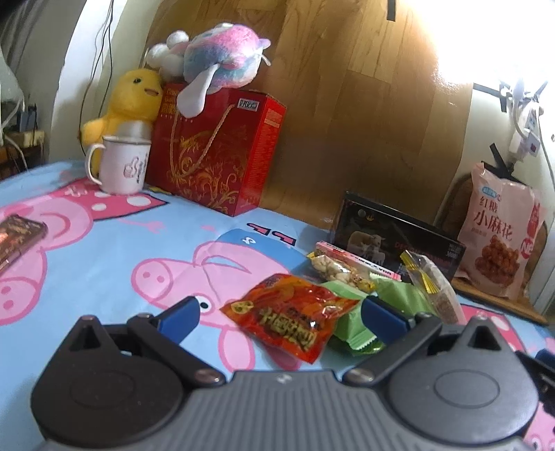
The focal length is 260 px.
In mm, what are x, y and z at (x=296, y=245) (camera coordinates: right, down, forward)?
(16, 9, 348)

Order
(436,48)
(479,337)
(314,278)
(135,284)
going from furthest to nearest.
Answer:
1. (436,48)
2. (314,278)
3. (135,284)
4. (479,337)

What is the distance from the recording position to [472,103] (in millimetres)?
368

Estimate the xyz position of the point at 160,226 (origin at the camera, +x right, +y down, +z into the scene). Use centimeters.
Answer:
(-14.7, -1.5, 28.2)

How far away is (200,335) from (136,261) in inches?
4.00

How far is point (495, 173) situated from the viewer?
0.398 meters

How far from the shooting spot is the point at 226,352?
6.05 inches

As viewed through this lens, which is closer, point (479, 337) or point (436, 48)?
point (479, 337)

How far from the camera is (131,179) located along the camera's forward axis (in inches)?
13.18

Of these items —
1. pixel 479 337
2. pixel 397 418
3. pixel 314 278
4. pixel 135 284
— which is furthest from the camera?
pixel 314 278

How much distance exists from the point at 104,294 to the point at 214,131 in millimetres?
278

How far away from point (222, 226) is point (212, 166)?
0.107m

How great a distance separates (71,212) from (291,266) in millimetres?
280

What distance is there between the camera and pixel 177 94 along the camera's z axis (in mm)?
357

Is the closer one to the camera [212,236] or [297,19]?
[212,236]

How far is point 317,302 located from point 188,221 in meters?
0.209

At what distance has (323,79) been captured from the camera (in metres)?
0.407

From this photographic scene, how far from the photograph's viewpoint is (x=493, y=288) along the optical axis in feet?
1.218

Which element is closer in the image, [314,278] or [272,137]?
[314,278]

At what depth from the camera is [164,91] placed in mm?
367

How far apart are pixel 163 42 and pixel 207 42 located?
0.245 meters

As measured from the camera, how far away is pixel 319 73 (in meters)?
0.404

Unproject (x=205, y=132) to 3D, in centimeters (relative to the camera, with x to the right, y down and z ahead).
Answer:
(-12.1, -16.4, 36.2)
